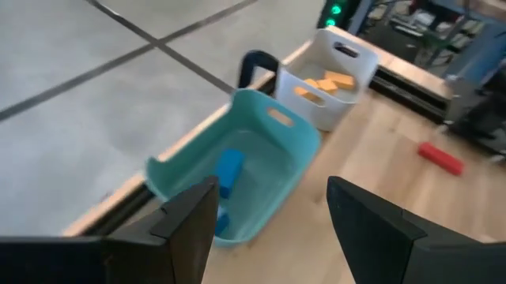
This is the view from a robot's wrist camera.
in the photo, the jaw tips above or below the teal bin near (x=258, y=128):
below
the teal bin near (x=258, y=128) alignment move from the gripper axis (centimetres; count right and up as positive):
[-0.5, -6.1]
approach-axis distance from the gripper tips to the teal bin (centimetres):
29.7
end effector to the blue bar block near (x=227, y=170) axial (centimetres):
21.0
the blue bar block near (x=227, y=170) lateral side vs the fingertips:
left
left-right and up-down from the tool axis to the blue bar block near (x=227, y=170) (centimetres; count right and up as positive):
[-4.7, -9.2]
